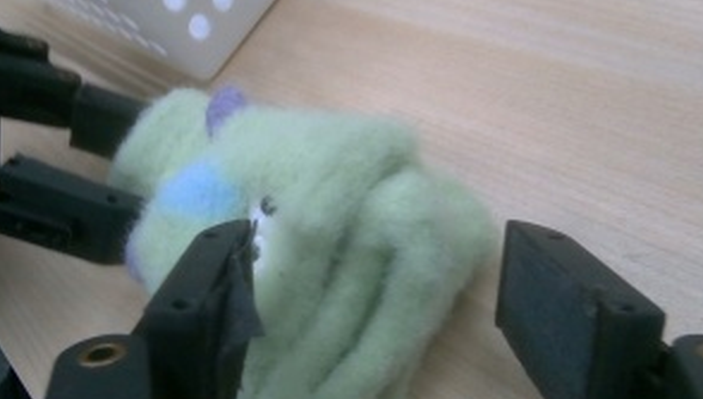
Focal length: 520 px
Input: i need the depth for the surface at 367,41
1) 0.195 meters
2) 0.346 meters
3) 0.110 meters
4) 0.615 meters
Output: 1
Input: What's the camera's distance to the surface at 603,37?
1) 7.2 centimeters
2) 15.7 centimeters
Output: 2
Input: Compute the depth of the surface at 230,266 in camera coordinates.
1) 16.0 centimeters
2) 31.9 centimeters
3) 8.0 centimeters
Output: 3
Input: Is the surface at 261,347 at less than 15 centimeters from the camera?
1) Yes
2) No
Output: 1
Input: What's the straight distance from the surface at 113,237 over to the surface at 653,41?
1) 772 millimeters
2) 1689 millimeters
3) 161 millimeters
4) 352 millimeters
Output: 3
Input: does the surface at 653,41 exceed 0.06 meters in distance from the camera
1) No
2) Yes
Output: 2
